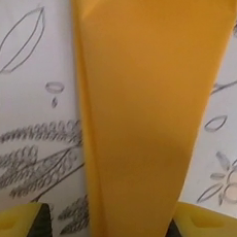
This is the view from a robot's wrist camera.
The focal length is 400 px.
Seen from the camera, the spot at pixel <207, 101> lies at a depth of 110mm.
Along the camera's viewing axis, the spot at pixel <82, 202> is 105mm out.
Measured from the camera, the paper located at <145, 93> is 106mm away.
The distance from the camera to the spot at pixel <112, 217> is 102mm.
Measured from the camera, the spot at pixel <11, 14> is 106mm away.
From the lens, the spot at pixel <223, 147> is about 112mm away.
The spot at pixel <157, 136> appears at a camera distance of 105mm.
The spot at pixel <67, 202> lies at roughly 105mm from the camera.
